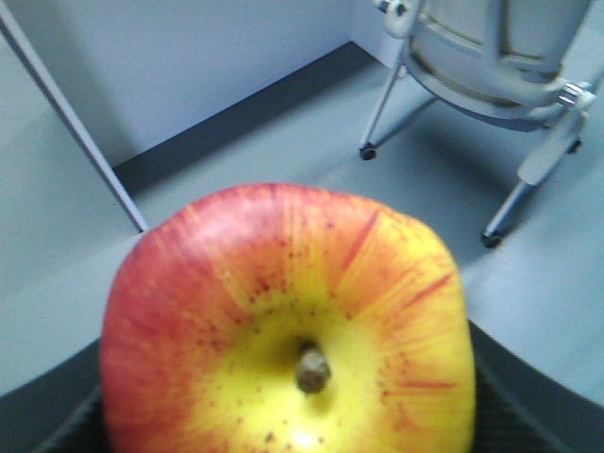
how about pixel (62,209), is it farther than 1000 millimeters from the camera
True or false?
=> true
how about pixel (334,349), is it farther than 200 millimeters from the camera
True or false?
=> false
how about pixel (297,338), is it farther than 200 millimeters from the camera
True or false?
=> false
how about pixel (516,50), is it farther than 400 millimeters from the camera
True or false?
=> true
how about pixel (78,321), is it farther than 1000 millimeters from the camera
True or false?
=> true
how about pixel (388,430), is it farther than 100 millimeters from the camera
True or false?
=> false
